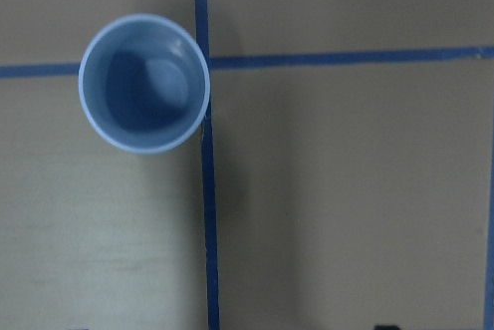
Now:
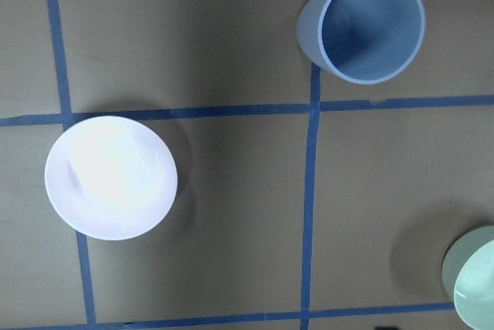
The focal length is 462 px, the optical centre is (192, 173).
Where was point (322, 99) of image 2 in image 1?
[493, 321]
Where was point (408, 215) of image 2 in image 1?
out of view
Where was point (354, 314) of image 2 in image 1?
out of view
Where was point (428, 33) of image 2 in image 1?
out of view
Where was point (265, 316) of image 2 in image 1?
out of view
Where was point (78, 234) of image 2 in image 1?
out of view
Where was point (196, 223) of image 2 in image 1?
out of view
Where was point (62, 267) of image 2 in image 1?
out of view
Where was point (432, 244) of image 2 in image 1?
out of view
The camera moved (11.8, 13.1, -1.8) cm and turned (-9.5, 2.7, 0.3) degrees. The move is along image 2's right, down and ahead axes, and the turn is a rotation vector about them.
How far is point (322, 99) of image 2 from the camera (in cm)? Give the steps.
In image 1: (493, 321)
Lens distortion: small
Corrected for the turn = (493, 321) rotated by (9.5, -2.7, -0.3) degrees = (453, 236)
Shift in y = 236 - 99 = 137 px
Pixels from centre = 236 - 173 = 63 px
Depth = (focal length * move down - pixels from centre * move ahead) / shift = (462 * 13.1 - 63 * (-1.8)) / 137 = (6052.2 - (-113.4)) / 137 = 6165.6 / 137 = 45.0 cm
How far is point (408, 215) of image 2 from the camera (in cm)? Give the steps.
In image 1: out of view, so can't triangulate
Depth ≈ 48.9 cm
